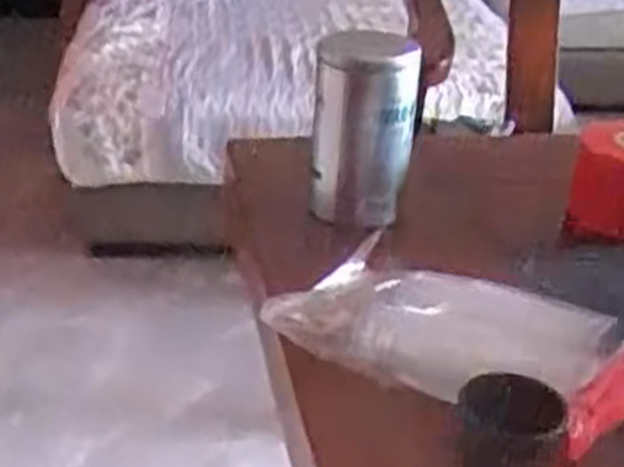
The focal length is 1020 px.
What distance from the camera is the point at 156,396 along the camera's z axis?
1900 millimetres

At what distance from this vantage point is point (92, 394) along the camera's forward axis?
6.499ft

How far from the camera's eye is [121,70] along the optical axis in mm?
2280

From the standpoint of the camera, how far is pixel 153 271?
219.3cm

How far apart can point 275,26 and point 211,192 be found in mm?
669

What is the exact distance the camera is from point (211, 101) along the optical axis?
2.128 metres

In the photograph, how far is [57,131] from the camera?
7.565ft

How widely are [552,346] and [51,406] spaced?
1.511 metres

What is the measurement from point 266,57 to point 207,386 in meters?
1.066

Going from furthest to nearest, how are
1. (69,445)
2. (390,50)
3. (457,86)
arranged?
(457,86), (69,445), (390,50)

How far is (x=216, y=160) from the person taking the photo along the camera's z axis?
216.0 cm

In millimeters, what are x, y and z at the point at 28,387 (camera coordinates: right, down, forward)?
(-574, 313, 2073)

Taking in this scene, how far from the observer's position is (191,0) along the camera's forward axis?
2652 mm

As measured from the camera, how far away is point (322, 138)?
87.7 centimetres

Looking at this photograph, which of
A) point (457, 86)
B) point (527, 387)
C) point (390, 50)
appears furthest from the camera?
point (457, 86)

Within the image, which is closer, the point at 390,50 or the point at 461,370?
the point at 461,370

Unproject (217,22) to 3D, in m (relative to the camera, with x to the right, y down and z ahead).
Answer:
(-0.236, -0.529, 2.590)

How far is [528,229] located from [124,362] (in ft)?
3.844

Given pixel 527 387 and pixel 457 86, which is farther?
pixel 457 86

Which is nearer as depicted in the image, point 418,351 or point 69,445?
point 418,351

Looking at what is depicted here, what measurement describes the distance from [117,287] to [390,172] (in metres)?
1.421

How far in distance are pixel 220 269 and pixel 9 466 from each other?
22.99 inches

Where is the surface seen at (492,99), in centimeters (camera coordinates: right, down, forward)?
(41.2, -30.5, 232.3)
